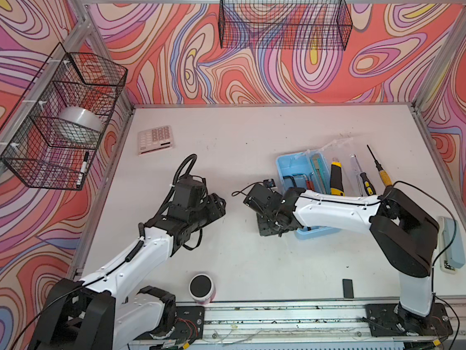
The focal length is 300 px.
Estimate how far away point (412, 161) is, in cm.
107.3
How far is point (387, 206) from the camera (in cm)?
53.8
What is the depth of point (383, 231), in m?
0.474
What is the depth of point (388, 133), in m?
1.160
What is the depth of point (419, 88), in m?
1.232
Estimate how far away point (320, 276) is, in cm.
82.5
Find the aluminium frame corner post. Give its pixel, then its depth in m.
(448, 59), 1.089 m
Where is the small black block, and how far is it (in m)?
(348, 289), 0.795 m
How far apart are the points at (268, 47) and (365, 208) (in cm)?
75.1
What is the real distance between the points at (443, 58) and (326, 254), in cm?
80.6
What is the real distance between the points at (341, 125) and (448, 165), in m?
0.401
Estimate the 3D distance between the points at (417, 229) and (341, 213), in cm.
12.6
